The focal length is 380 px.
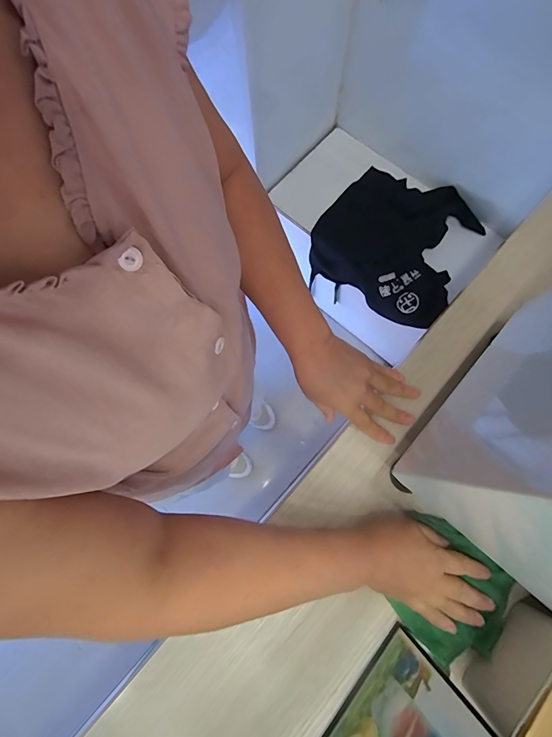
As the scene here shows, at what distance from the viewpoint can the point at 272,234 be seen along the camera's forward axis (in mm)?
386

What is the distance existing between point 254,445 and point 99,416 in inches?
44.40

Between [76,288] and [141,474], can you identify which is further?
[141,474]

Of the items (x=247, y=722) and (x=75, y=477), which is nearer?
(x=75, y=477)

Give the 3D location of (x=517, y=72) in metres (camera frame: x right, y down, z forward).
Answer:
(0.456, -0.559, 0.710)

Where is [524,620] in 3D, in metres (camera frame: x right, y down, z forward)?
(0.255, 0.259, 0.385)

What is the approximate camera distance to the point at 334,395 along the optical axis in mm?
414

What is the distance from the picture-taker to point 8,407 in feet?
0.559

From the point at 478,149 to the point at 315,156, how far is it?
1.383 ft

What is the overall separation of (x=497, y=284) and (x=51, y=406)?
1.756 feet

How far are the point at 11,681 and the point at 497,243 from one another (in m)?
1.892

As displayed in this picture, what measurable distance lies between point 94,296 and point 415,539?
36.6 centimetres

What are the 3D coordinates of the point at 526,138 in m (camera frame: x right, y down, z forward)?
(0.520, -0.477, 0.780)

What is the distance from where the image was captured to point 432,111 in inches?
34.20

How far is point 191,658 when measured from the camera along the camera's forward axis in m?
0.415

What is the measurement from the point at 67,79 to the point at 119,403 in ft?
0.510

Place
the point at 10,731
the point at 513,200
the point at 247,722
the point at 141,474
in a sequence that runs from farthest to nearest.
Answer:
the point at 10,731 → the point at 513,200 → the point at 247,722 → the point at 141,474

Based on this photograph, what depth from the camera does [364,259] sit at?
1.000 meters

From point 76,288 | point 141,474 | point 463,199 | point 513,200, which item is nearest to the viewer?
point 76,288

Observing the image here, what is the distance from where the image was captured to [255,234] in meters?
0.379

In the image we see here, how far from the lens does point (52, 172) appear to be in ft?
0.564

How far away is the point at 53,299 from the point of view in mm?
178

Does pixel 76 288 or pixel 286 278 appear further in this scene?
pixel 286 278
